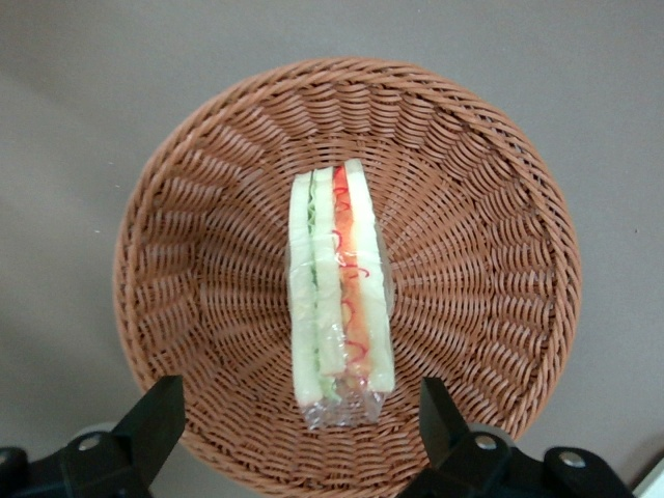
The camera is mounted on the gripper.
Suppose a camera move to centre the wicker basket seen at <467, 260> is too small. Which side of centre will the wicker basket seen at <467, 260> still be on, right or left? Right
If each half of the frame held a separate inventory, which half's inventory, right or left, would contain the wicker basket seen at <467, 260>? Right
